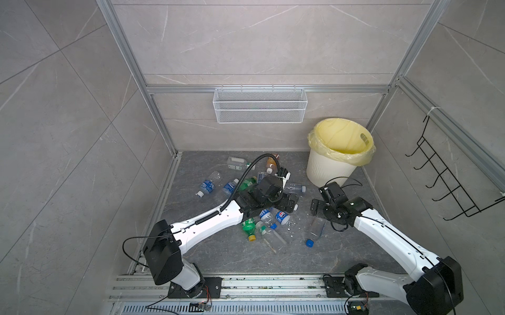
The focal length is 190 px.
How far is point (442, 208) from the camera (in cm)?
70.9
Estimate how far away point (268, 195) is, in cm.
58.9
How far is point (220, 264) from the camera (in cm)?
80.7
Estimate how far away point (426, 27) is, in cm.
74.0
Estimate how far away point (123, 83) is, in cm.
82.4
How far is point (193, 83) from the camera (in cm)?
92.7
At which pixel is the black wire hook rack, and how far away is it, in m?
(433, 164), 0.738 m
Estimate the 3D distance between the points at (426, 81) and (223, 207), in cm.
93.7
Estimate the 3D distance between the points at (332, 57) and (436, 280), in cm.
84.9
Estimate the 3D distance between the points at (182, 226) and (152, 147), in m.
0.725
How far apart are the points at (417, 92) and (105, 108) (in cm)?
122.5
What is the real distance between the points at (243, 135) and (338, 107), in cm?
55.4
